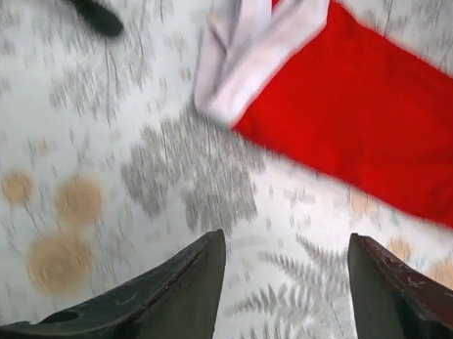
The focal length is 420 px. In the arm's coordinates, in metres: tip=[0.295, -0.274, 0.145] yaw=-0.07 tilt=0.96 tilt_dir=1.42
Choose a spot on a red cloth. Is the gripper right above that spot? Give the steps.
Red cloth: at (323, 92)
Going straight down, the gripper lands at: (262, 236)
Offset right in the image ≈ 0.038 m
Offset up in the image ≈ 0.094 m
Image right, in the arm's axes = (cos(yaw), sin(yaw)) = (cos(-0.07), sin(-0.07)) = (0.998, -0.070)
Image up, in the arm's axes = (-sin(yaw), cos(yaw)) = (0.070, 0.998)
Move = offset right × image right + offset up × image up = 0.038 × (0.998, -0.070) + 0.094 × (0.070, 0.998) = (0.045, 0.091) m
Goal = tip + move = (0.295, -0.274) + (0.045, 0.091) = (0.340, -0.183) m
Length of the move = √(0.045² + 0.091²) = 0.102 m
Lined up (within 0.02 m)? 0.102 ≥ 0.02, so no
